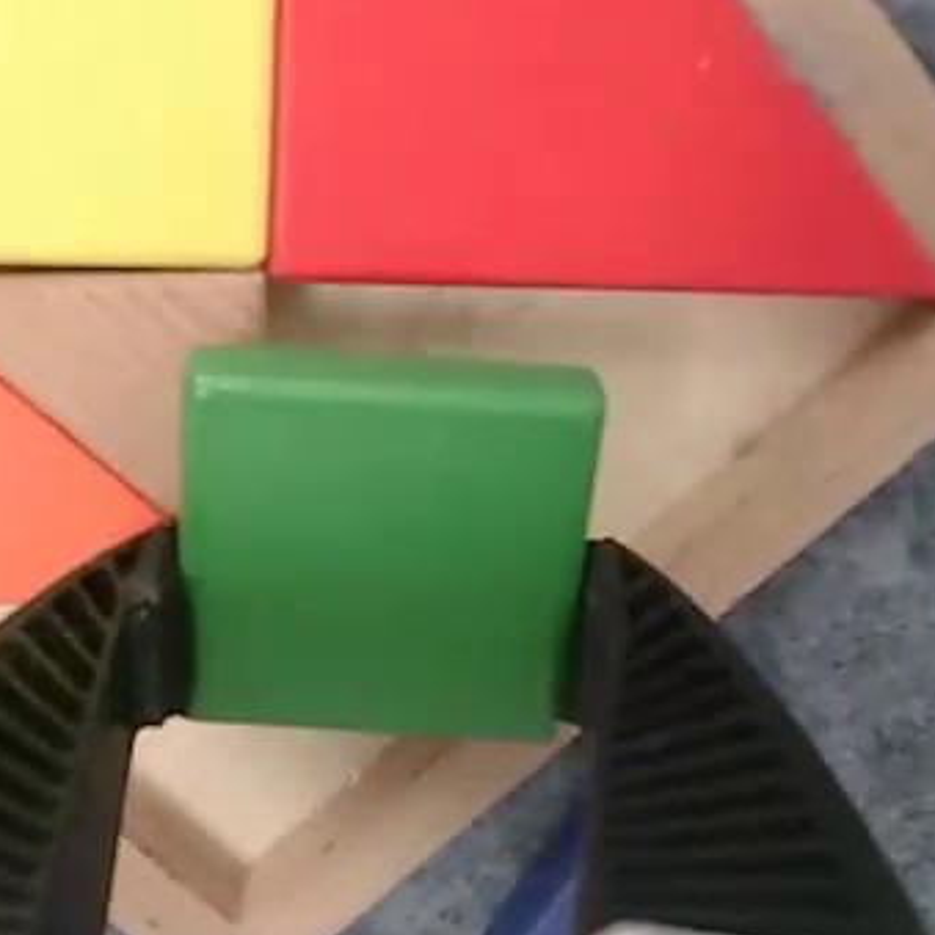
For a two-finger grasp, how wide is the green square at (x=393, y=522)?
Side to side, the width of the green square at (x=393, y=522) is about 3.6 centimeters.
